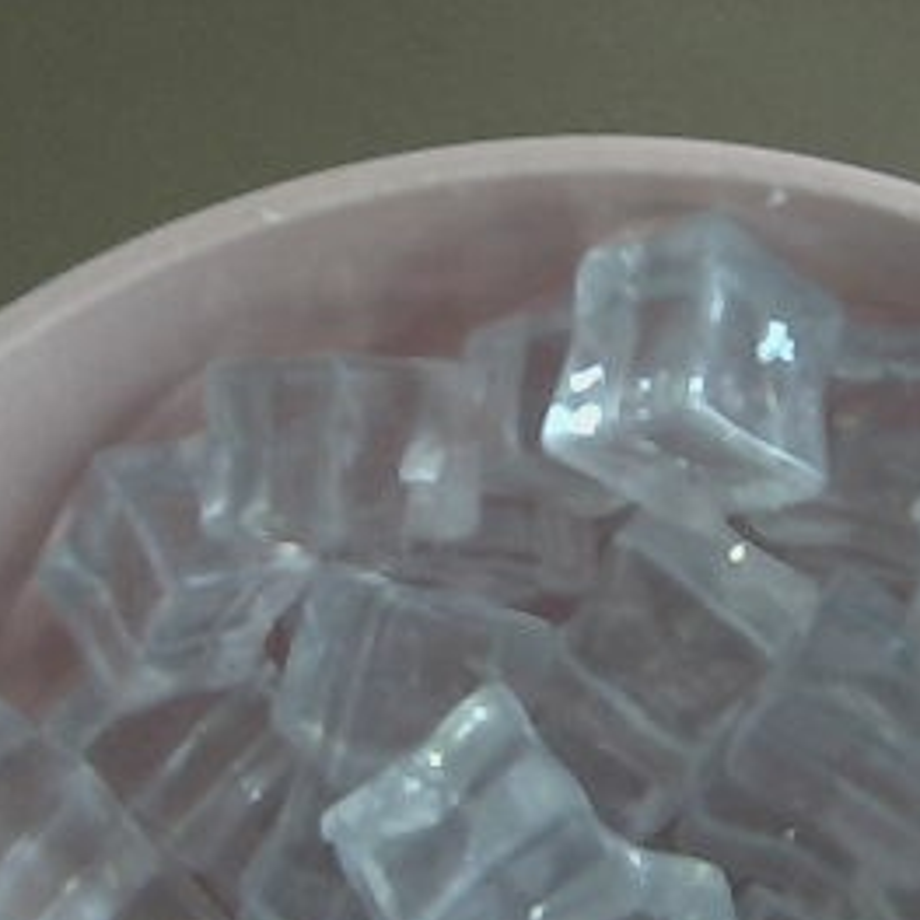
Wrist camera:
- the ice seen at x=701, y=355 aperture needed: 26 mm
